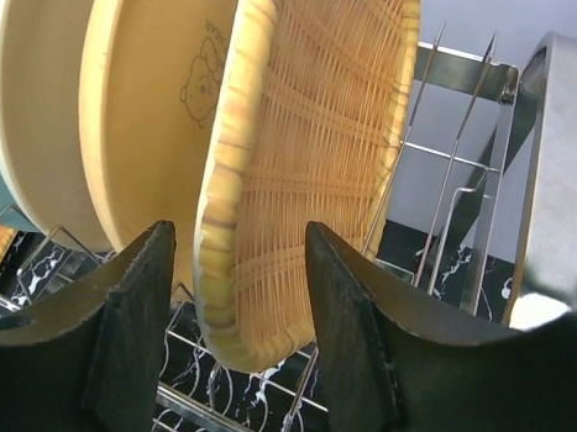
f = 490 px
(1) Give the depth of the dish rack at pixel column 219, row 415 relative to the camera.
Solution: 0.179m
(2) Find the left/right offset of the dish rack at pixel column 219, row 415 relative to the tips of the gripper.
Solution: 0.008m left
(3) The gripper needs to line up with the woven plate at pixel column 315, row 89; what side-to-side move does that take?
Solution: 0.031m right
(4) teleop check: sideways distance from claw to the tan plate at pixel column 163, row 9?
Solution: 0.029m left
